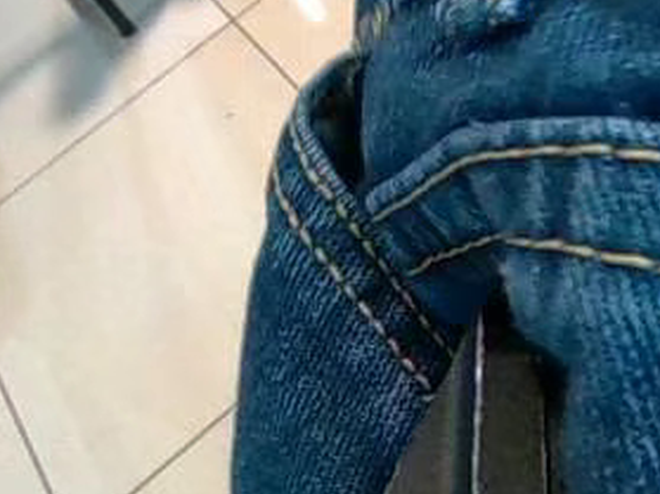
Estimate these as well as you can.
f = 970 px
Report the depth value at the surface at (528, 443). [cm] Answer in JSON.

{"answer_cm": 7.5}

Report the depth value at the surface at (441, 452). [cm] Answer in JSON.

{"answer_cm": 7.6}

Report the depth value at the surface at (628, 348). [cm] Answer in JSON.

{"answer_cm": 6.6}

Report the depth value at the surface at (95, 481). [cm] Answer in JSON.

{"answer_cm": 114.8}

